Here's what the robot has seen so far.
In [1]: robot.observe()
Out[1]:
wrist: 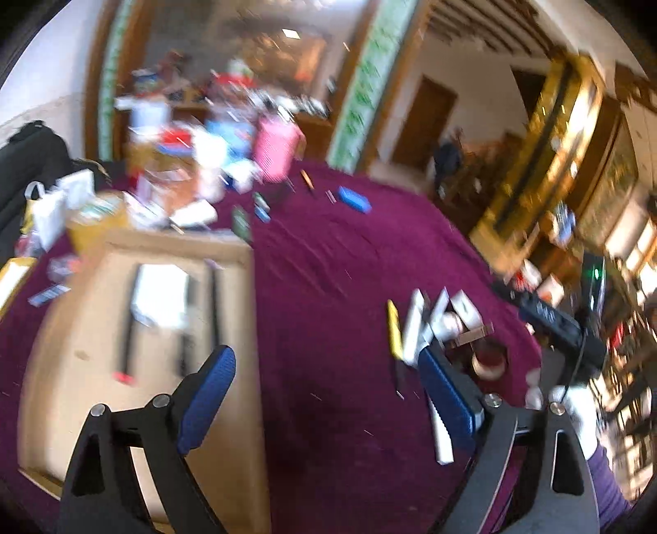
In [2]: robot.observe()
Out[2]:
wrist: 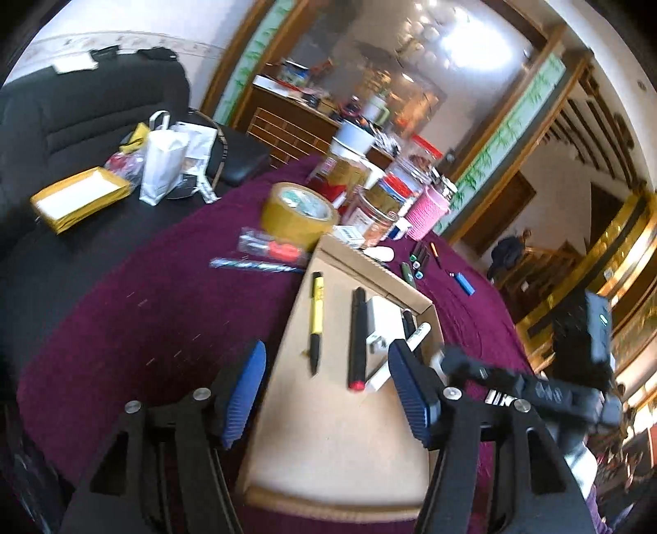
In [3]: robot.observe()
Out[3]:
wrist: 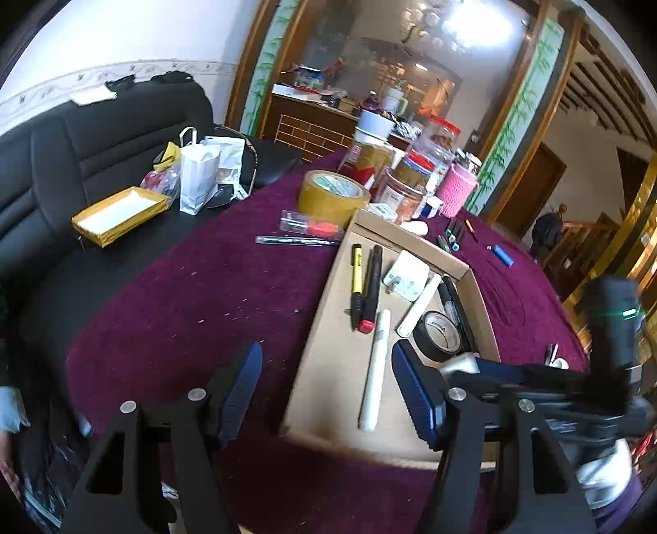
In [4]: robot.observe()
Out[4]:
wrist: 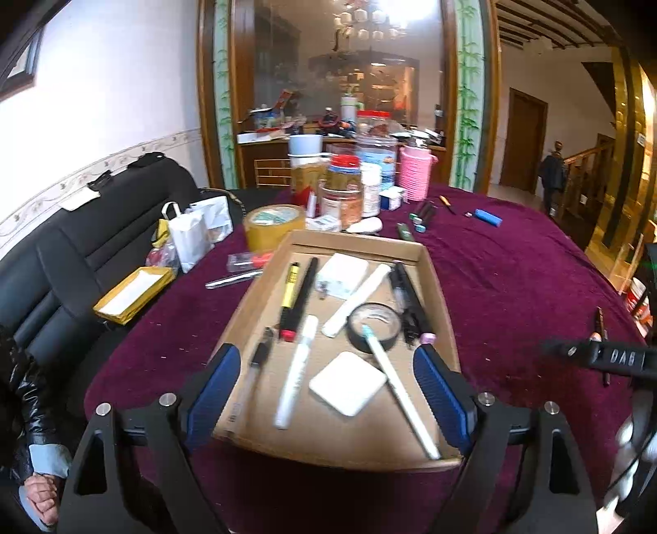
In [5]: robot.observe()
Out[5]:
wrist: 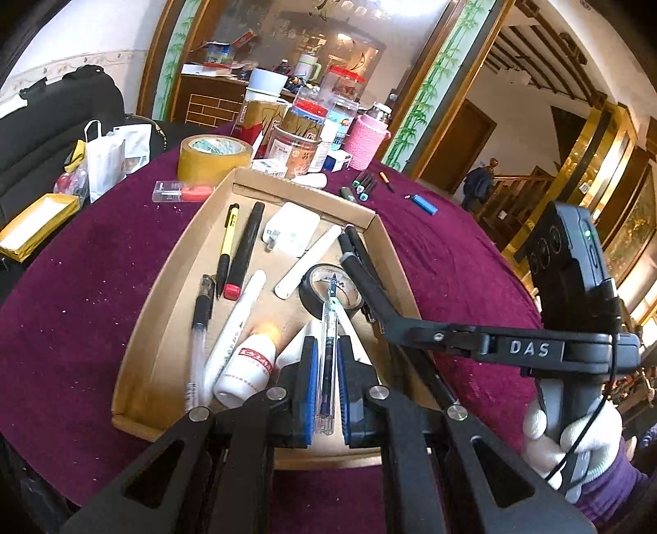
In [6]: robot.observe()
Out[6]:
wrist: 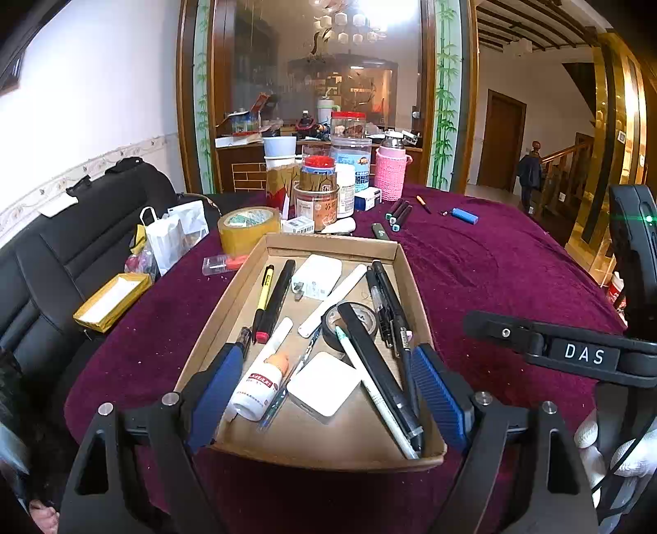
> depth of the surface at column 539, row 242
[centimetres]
49.7 cm.
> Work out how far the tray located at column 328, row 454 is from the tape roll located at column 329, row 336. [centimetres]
11.5 cm.
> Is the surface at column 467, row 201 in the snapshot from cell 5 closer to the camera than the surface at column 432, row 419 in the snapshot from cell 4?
No.
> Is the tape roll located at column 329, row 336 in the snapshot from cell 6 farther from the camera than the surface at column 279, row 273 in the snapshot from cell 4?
No.
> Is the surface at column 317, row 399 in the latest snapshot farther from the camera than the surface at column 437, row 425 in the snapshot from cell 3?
Yes.
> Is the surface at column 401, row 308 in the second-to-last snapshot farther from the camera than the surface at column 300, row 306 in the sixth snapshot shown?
No.
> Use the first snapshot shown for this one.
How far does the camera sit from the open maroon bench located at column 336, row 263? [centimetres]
38.1 cm.
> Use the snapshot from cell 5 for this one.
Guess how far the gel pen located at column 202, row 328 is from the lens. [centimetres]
14.4 cm.
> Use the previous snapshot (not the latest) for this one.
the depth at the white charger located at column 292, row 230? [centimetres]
25.0 cm.
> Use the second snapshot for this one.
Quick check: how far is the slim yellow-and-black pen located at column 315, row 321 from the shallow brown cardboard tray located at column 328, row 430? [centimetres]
11.5 cm.
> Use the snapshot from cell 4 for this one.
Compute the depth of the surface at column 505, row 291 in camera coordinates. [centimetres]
32.4 cm.
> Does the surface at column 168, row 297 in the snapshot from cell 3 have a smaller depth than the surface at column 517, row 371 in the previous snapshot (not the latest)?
Yes.
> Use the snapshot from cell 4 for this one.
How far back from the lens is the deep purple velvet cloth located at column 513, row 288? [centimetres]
32.9 cm.
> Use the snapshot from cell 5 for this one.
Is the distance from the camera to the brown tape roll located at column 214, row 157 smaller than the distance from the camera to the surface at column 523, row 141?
Yes.
